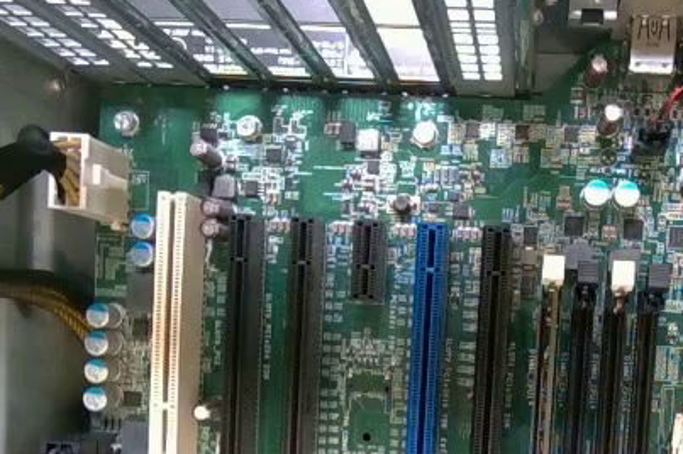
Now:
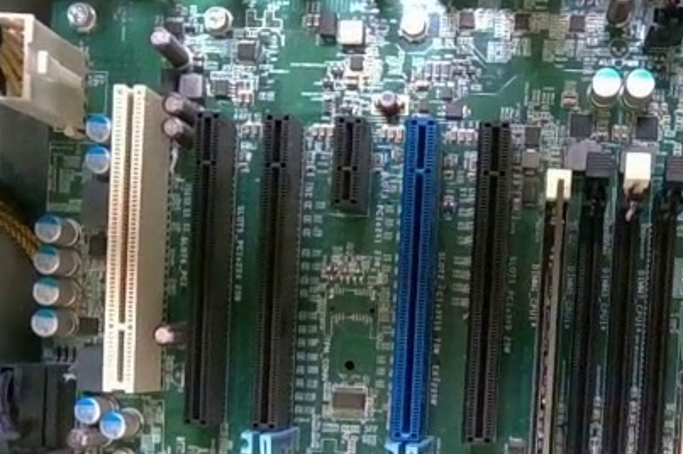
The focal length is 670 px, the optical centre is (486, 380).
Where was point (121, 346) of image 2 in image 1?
[164, 423]
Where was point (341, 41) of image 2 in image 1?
[359, 148]
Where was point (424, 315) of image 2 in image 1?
[433, 394]
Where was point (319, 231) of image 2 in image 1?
[339, 317]
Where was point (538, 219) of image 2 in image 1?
[535, 309]
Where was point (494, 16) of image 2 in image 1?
[496, 126]
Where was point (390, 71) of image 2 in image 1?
[403, 175]
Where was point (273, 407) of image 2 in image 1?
out of view
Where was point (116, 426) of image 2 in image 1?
out of view
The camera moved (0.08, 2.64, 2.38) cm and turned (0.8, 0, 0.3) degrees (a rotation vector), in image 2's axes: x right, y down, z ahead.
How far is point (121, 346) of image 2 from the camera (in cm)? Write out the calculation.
Same point in image 1: (164, 423)
Lens distortion: small
Without the rotation = (164, 423) rotated by (-0.8, 0, -0.3) degrees = (164, 434)
Disparity in y = 434 − 346 = 88 px
Pixels from centre = 434 − 380 = 54 px
Depth = (focal length × move down − pixels from centre × move ahead) ÷ disparity = (670 × 2.64 − 54 × 2.38) ÷ 88 = (1768.8 − 128.52) ÷ 88 = 1640.28 ÷ 88 = 18.6 cm
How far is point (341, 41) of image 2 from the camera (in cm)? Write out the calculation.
Same point in image 1: (359, 148)
Lens distortion: small
Without the rotation = (359, 148) rotated by (-0.8, 0, -0.3) degrees = (358, 159)
Disparity in y = 159 − 41 = 118 px
Pixels from centre = 159 − 380 = -221 px
Depth = (focal length × move down − pixels from centre × move ahead) ÷ disparity = (670 × 2.64 − (-221) × 2.38) ÷ 118 = (1768.8 − (-525.98)) ÷ 118 = 2294.78 ÷ 118 = 19.4 cm
